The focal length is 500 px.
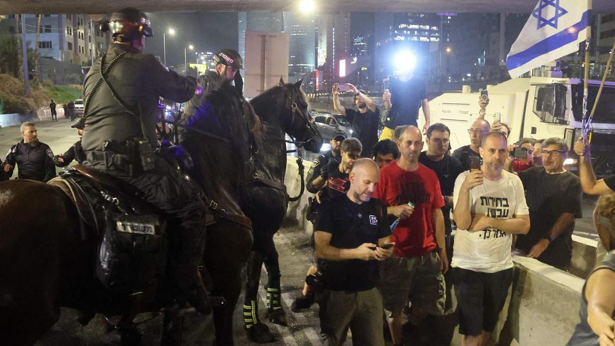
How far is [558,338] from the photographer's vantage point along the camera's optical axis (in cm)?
394

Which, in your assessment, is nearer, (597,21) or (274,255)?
(274,255)

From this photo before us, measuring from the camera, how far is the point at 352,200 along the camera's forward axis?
414 cm

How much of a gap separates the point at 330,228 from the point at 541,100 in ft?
39.1

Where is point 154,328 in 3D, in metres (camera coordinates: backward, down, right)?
(-5.89, 1.82, -1.80)

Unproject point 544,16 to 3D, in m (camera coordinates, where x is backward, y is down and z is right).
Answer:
(-5.86, -1.85, 2.80)

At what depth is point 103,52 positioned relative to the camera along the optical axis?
4.11 metres

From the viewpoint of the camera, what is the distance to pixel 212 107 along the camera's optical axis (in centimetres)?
501

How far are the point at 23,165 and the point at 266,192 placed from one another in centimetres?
492

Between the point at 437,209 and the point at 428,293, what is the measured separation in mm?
862

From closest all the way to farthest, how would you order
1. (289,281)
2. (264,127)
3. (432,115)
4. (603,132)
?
(264,127) < (289,281) < (603,132) < (432,115)

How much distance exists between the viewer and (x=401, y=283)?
196 inches

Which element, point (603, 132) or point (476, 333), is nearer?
point (476, 333)

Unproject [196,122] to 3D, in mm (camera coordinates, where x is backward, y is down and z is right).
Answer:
(-4922, -504, -1095)

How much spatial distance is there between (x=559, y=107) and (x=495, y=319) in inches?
426

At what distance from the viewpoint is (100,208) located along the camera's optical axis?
3.57 metres

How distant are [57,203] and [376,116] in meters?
6.48

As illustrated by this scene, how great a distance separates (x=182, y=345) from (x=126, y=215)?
2.43m

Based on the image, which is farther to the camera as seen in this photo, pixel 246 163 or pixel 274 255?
pixel 274 255

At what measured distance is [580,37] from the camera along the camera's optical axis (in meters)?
5.22

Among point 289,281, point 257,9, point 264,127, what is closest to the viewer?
point 264,127

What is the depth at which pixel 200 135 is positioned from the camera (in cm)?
492

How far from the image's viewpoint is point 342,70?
235 ft
